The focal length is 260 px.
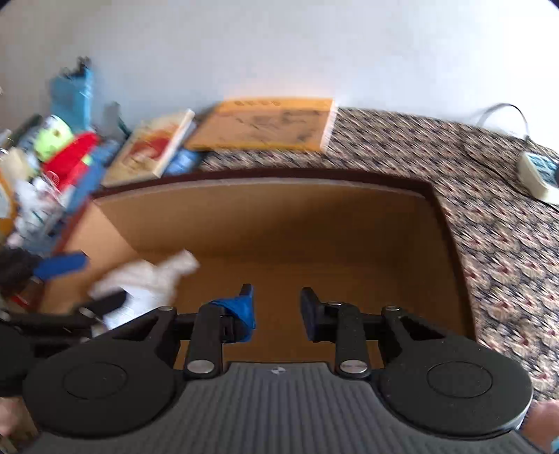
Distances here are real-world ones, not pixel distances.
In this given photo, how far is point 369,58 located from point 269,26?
0.202 meters

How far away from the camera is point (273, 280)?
255mm

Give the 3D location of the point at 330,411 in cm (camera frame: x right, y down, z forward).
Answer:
(1.0, 3.7, 4.2)

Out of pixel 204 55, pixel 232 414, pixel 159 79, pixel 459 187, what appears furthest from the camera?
pixel 159 79

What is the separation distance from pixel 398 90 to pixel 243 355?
0.507 metres

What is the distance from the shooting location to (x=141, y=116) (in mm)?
617

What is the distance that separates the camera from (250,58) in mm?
455

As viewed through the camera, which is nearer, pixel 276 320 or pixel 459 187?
pixel 276 320

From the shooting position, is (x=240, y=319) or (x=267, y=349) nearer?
(x=240, y=319)

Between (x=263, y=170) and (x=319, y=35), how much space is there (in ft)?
1.222

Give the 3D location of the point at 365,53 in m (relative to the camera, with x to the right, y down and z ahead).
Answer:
(0.160, -0.322, 0.386)

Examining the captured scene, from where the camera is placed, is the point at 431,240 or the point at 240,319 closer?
the point at 240,319

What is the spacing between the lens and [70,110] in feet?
1.771

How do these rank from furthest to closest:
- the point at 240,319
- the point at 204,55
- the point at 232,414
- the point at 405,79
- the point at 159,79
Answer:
the point at 159,79 > the point at 204,55 > the point at 405,79 > the point at 240,319 > the point at 232,414

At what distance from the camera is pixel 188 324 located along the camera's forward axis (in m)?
0.083

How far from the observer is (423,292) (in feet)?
0.568

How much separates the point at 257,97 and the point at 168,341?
55.1cm

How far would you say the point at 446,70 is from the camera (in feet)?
1.150

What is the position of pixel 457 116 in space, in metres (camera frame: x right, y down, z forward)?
(0.363, -0.226, 0.406)

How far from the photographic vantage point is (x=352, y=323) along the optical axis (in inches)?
3.05

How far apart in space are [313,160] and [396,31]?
0.981ft

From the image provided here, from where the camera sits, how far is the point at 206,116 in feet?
1.913

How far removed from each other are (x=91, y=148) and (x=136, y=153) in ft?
0.738
